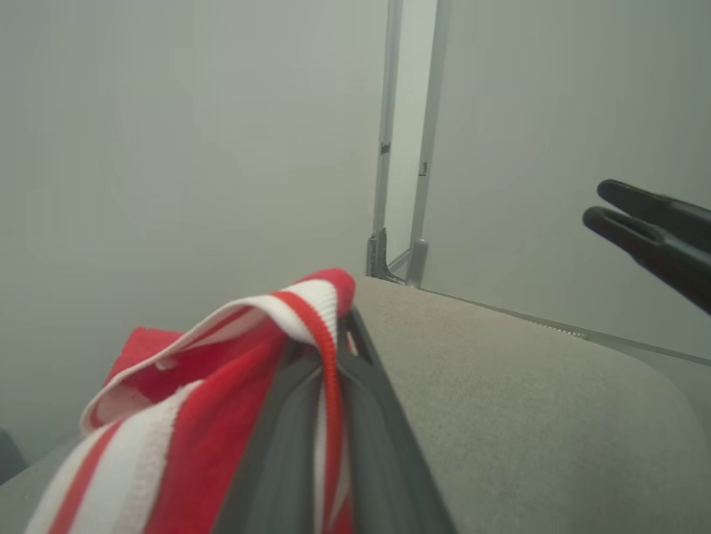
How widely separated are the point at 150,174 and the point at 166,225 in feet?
0.28

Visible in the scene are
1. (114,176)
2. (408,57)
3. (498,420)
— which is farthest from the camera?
(408,57)

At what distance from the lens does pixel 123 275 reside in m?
0.54

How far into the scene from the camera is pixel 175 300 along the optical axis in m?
0.64

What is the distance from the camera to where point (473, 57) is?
0.84 m

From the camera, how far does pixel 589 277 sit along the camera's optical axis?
895 millimetres

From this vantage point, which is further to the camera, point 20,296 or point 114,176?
point 114,176

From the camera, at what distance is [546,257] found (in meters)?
0.93

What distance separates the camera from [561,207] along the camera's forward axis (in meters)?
0.88

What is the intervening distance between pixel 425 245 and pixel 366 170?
0.27 m

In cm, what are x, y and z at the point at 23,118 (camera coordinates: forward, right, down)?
(39.4, -38.7, -17.5)

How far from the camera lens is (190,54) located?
55.0cm

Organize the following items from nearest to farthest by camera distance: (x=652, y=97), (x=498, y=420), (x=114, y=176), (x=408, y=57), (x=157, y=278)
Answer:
(x=498, y=420) → (x=114, y=176) → (x=157, y=278) → (x=652, y=97) → (x=408, y=57)

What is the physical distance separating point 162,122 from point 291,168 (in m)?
0.30

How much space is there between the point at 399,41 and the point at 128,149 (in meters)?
0.70

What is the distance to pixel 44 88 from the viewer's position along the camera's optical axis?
40.6cm

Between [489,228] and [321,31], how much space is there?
0.61 metres

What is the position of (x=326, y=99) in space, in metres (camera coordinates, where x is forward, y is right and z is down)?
(0.833, -0.067, -0.378)

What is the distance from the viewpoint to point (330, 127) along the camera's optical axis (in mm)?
872

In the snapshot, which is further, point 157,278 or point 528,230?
point 528,230

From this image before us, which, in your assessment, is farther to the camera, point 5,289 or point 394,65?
point 394,65

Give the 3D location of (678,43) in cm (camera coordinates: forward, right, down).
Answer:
(69.1, 60.7, -42.0)

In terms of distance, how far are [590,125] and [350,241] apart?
0.63 m
